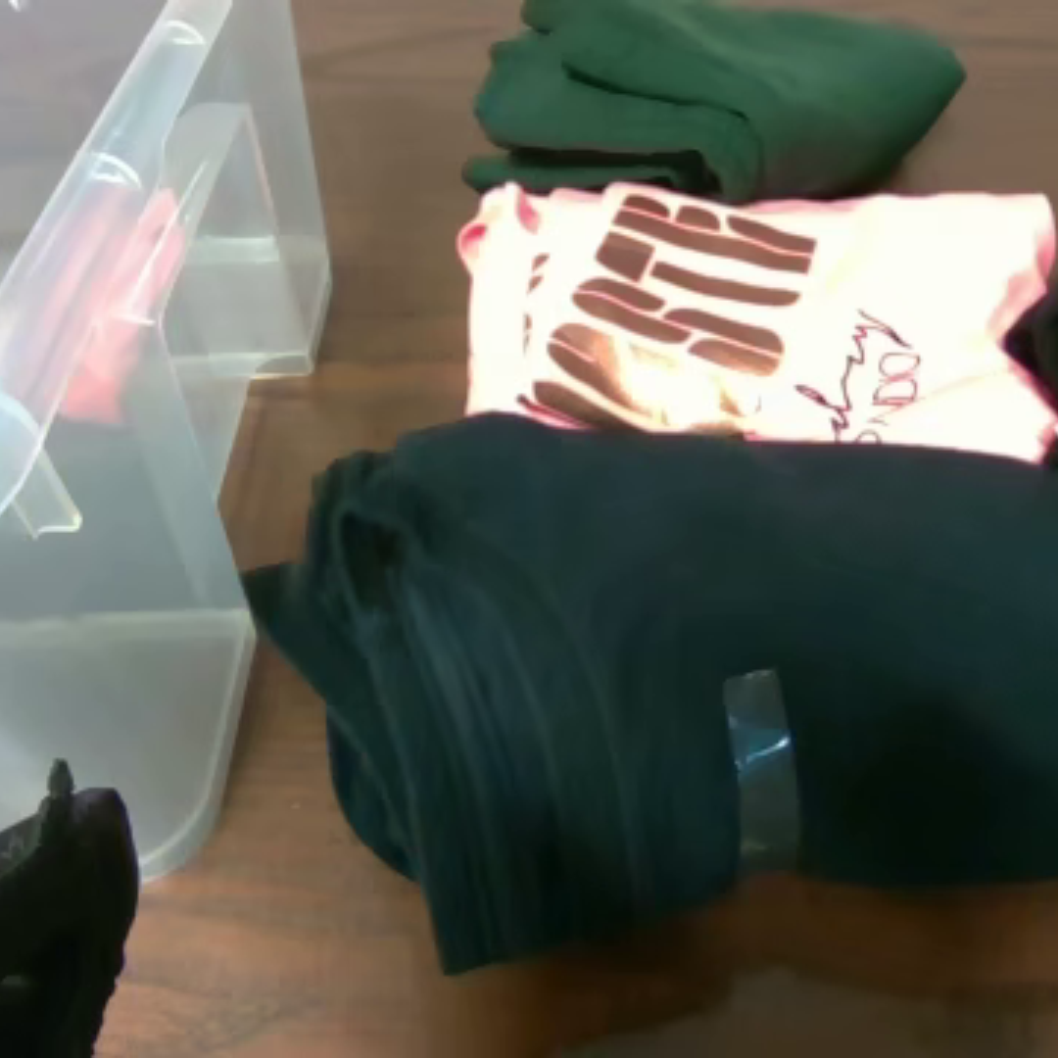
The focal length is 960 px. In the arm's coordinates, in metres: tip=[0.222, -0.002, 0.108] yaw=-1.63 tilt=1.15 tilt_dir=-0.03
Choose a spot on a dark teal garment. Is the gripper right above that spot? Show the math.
Dark teal garment: at (697, 98)
Going straight down, the gripper lands: below the picture
Offset right in the picture ≈ 0.027 m
Offset up in the picture ≈ 0.271 m
Picture right, in the arm's axes = (cos(yaw), sin(yaw)) = (cos(-1.63), sin(-1.63)) = (-0.059, -0.998)
Picture up, in the arm's axes = (-sin(yaw), cos(yaw)) = (0.998, -0.059)
Move = offset right * picture right + offset up * picture up = 0.027 * (-0.059, -0.998) + 0.271 * (0.998, -0.059) = (0.269, -0.043) m
Goal = tip + move = (0.222, -0.002) + (0.269, -0.043) = (0.491, -0.045) m
Length of the move = sqrt(0.269^2 + (-0.043)^2) = 0.272 m
Lined up (within 0.02 m)? 0.272 >= 0.02, so no
